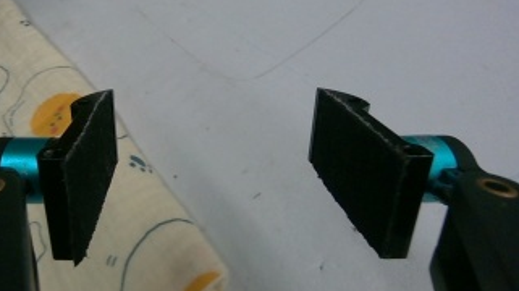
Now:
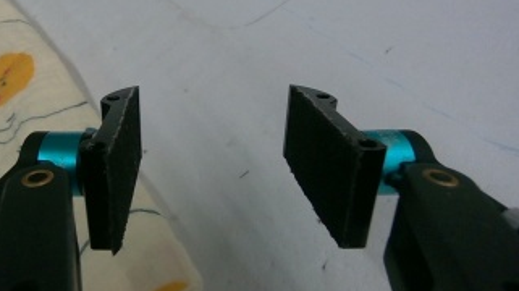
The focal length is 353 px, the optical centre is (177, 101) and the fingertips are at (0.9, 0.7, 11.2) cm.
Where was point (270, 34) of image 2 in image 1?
[275, 85]
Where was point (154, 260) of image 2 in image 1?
[193, 256]
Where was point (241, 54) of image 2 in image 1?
[252, 100]
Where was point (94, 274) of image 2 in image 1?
[142, 270]
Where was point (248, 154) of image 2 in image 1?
[260, 180]
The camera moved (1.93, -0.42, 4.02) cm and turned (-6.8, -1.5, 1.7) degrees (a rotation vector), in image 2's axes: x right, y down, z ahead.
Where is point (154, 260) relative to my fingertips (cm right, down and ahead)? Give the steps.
Match in image 1: (193, 256)
Lens distortion: small
With the camera's turn undone = (193, 256) rotated by (6.8, 1.5, -1.7) degrees = (205, 208)
Parallax in y = 208 − 260 = -52 px
Pixels from centre = 208 − 101 = 107 px
Depth = (focal length × move down − pixels from centre × move ahead) ÷ parallax = (353 × (-0.42) − 107 × 4.02) ÷ (-52) = (-148.26 − 430.14) ÷ (-52) = -578.4 ÷ (-52) = 11.1 cm
Right of the camera = (x − centre x) × depth ÷ focal length = (154 − 177) × 11.1 ÷ 353 = -0.7 cm
Down from the camera = (y − centre y) × depth ÷ focal length = (260 − 101) × 11.1 ÷ 353 = 5.0 cm
From the fingertips = (right, down, depth) − fingertips = (-0.7, 5.0, 11.1) − (0.9, 0.7, 11.2) = (-1.6, 4.3, -0.1) cm
Between the fingers? no
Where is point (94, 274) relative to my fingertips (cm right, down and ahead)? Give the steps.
Match in image 1: (142, 270)
Lens distortion: small
With the camera's turn undone = (142, 270) rotated by (6.8, 1.5, -1.7) degrees = (157, 222)
Parallax in x = 157 − 94 = 63 px
Pixels from centre = 157 − 177 = -20 px
Depth = (focal length × move right − pixels from centre × move ahead) ÷ parallax = (353 × 1.93 − (-20) × 4.02) ÷ 63 = (681.29 − (-80.4)) ÷ 63 = 761.69 ÷ 63 = 12.1 cm
Right of the camera = (x − centre x) × depth ÷ focal length = (94 − 177) × 12.1 ÷ 353 = -2.8 cm
Down from the camera = (y − centre y) × depth ÷ focal length = (274 − 101) × 12.1 ÷ 353 = 5.9 cm
From the fingertips = (right, down, depth) − fingertips = (-2.8, 5.9, 12.1) − (0.9, 0.7, 11.2) = (-3.7, 5.2, 0.9) cm
Between the fingers? no
